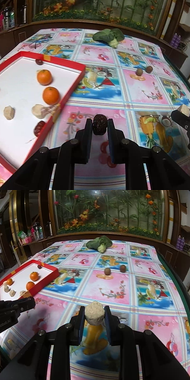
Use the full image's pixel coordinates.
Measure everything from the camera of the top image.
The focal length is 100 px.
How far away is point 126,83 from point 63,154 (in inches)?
9.22

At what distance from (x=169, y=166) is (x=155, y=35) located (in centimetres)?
156.6

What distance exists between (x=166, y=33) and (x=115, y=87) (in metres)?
1.648

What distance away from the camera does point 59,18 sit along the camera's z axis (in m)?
0.959

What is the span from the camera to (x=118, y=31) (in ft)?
1.286

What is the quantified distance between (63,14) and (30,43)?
95.4 centimetres

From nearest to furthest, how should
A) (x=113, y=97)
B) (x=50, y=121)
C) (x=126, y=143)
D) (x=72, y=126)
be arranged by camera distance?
(x=126, y=143) → (x=50, y=121) → (x=72, y=126) → (x=113, y=97)

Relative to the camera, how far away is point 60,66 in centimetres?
26.2

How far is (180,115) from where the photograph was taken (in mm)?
116

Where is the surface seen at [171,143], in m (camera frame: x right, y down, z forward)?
(0.160, 0.103, 0.154)

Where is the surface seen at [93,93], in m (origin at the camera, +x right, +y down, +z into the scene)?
(-0.003, -0.002, 0.221)

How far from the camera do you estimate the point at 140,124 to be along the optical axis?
0.183 meters

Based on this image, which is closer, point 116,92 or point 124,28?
point 116,92

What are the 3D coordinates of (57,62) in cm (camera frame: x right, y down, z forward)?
(-10.1, -8.8, 25.7)

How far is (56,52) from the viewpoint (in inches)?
12.87

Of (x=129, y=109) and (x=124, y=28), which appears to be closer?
(x=129, y=109)

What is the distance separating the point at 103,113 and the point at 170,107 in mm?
193

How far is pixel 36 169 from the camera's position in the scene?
0.046m

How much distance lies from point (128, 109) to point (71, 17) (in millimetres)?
1299

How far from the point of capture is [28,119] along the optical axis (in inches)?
6.00

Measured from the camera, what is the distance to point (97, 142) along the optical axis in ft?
0.500

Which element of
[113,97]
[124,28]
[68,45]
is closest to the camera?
[113,97]
